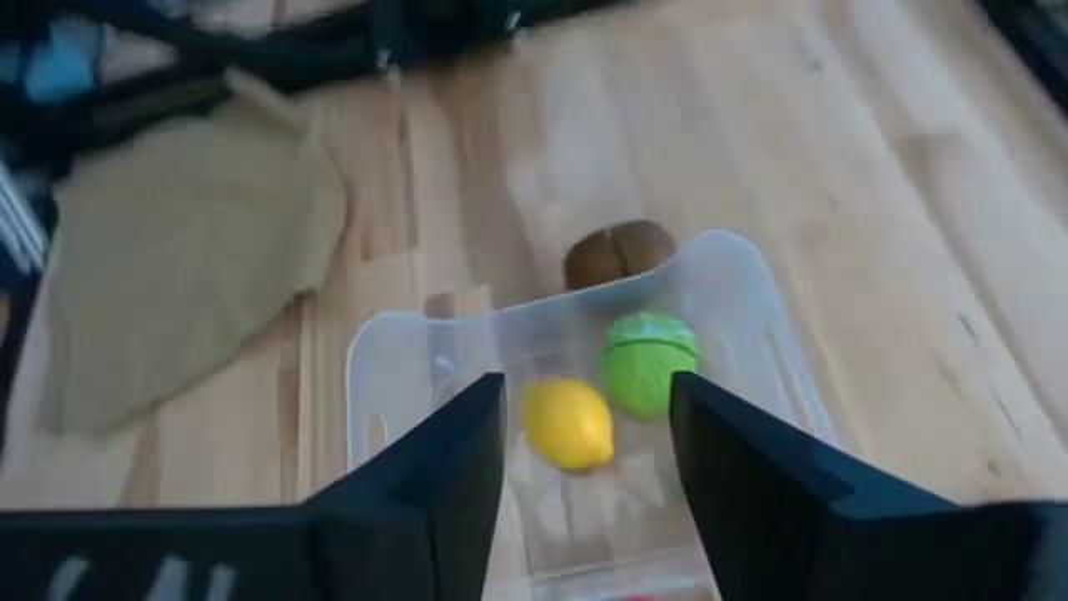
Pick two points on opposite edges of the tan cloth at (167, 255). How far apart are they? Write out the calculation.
Actual size ≈ 26.0 cm
Edge pixels: (30, 338), (329, 158)
Size in pixels = √((329 − 30)² + (338 − 158)²) = 349 px
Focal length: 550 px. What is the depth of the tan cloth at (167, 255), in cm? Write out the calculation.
Distance from the camera = focal length × actual size / size in pixels = 550 × 26.0 / 349 = 41.0 cm
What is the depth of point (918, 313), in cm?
29.4
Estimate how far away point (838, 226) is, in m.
0.32
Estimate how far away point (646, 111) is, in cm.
38.4
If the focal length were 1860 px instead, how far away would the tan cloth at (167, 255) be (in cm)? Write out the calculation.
Distance from the camera = focal length × actual size / size in pixels = 1860 × 26.0 / 349 = 138.6 cm
